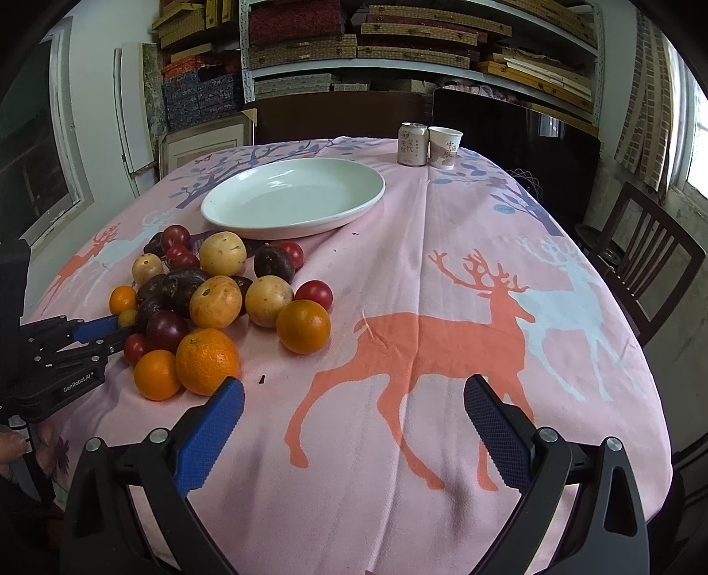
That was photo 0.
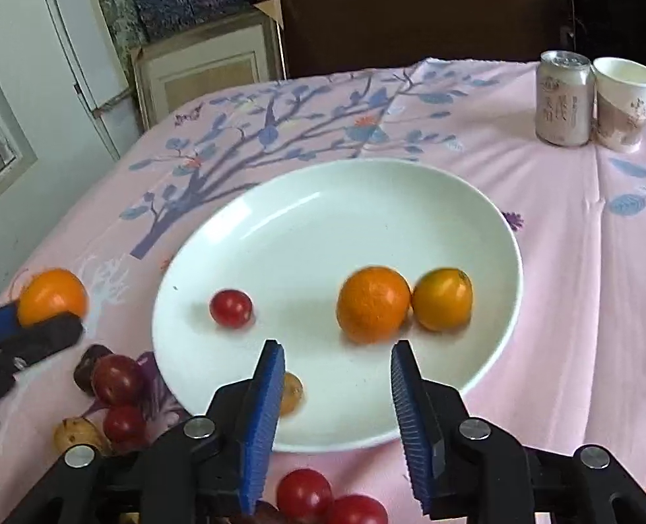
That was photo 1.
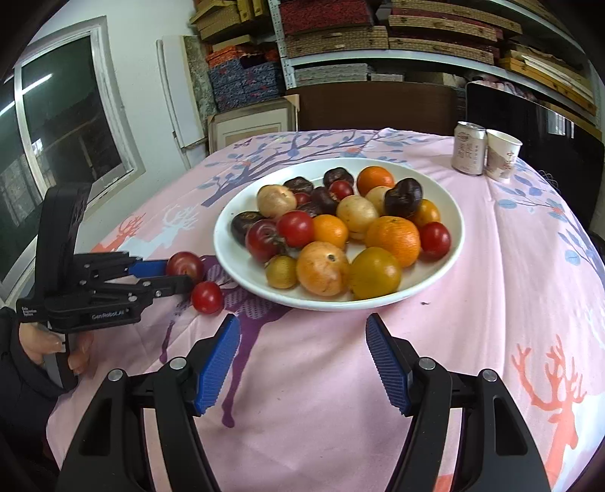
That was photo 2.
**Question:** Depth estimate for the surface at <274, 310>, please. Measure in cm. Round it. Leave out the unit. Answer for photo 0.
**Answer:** 19

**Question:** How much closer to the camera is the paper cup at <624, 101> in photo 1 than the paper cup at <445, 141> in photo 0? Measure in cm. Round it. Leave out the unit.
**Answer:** 17

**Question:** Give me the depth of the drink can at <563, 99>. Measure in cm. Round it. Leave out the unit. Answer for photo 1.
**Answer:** 32

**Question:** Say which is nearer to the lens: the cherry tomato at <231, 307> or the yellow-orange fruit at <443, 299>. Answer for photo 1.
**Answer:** yellow-orange fruit

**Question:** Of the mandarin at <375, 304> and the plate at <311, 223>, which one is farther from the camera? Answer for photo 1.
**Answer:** plate

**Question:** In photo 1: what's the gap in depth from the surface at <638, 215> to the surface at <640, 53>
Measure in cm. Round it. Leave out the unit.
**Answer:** 44

